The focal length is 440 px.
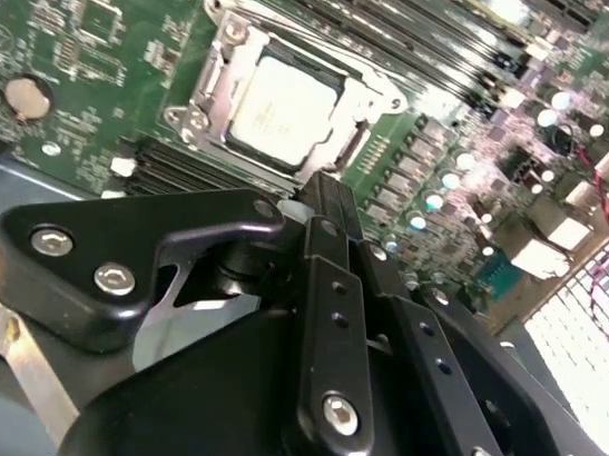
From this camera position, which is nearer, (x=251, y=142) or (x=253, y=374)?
(x=253, y=374)

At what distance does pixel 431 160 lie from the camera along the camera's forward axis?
0.229 meters

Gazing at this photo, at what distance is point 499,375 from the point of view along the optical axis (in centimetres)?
9.7

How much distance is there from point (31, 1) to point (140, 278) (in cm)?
18.6

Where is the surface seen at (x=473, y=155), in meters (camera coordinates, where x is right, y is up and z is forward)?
(0.086, 0.037, 0.225)

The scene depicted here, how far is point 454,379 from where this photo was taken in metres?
0.081

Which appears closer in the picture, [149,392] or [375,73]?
[149,392]

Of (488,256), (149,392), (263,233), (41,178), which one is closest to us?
(149,392)

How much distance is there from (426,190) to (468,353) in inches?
5.73

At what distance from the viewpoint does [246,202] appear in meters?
0.111

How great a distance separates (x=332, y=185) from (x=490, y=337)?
7.2 cm

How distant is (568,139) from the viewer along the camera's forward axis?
0.210 metres

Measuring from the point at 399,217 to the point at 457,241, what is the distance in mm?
39

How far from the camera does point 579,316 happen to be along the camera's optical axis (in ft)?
0.690

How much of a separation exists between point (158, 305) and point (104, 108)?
0.162 m

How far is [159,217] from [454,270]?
8.48 inches

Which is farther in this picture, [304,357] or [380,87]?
[380,87]

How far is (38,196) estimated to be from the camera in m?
0.223

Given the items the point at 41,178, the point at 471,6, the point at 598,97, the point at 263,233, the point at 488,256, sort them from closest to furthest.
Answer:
the point at 263,233, the point at 471,6, the point at 598,97, the point at 41,178, the point at 488,256

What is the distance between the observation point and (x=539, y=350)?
0.222m

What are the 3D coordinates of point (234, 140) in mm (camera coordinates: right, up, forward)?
(-35, 44, 220)

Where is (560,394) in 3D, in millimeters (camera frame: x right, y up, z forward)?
(116, -76, 201)

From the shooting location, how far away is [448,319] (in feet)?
0.356
